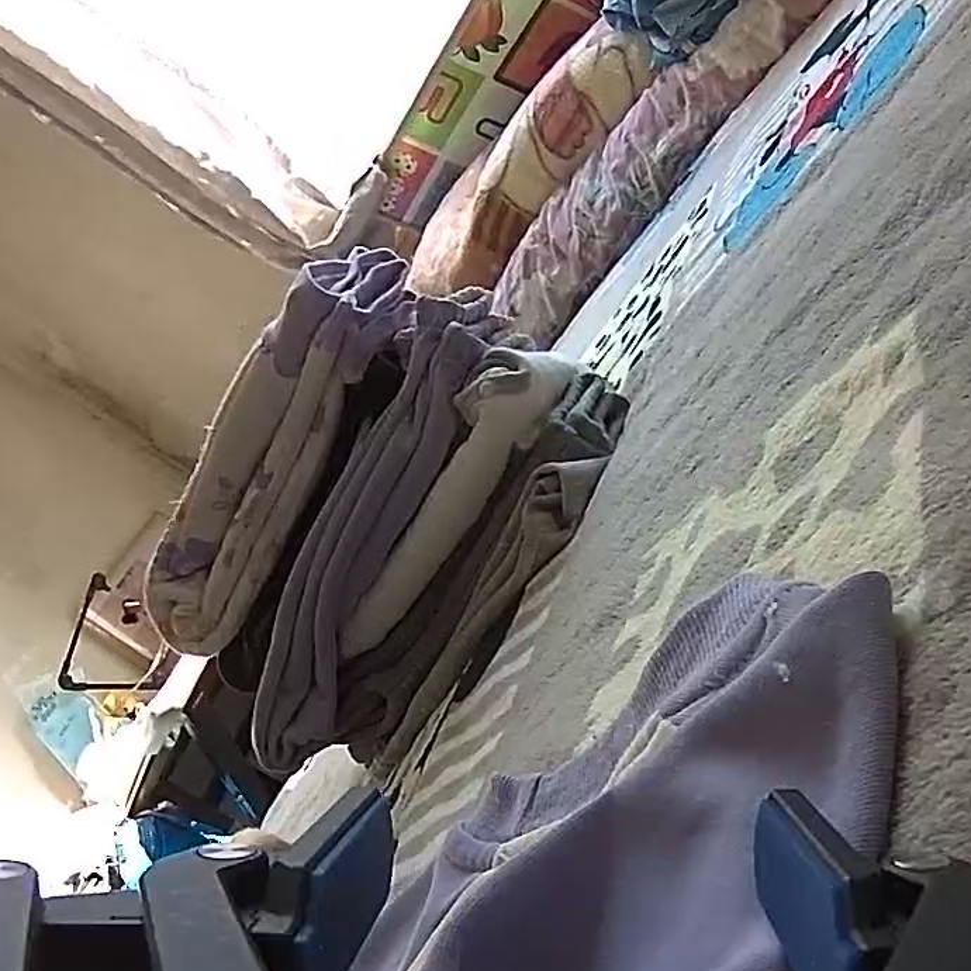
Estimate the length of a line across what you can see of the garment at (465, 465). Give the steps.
Actual span ≈ 20.2 cm
Endpoints: (344, 657), (538, 351)
Apparent span = √((538 - 344)² + (657 - 351)²) = 362 px
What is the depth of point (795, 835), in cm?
11.2
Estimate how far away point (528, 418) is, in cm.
52.5
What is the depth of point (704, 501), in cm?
34.2
